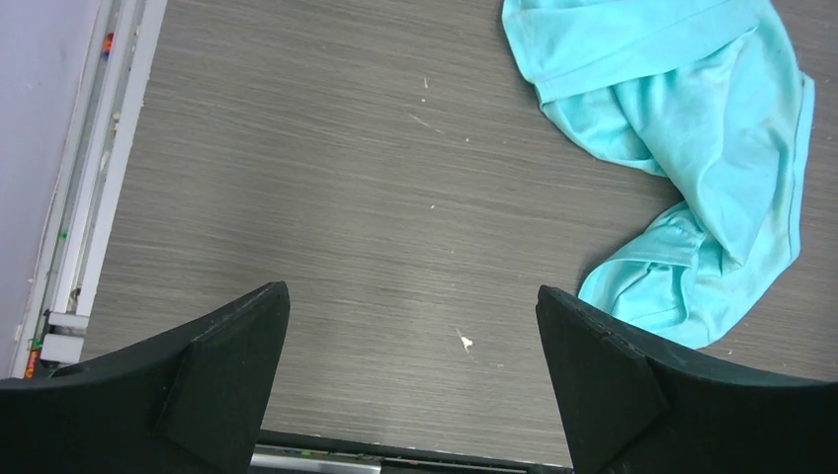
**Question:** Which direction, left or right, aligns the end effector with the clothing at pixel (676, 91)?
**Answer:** right

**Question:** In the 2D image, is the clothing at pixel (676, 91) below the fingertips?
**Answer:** no

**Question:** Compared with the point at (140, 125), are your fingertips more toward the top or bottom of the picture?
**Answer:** bottom

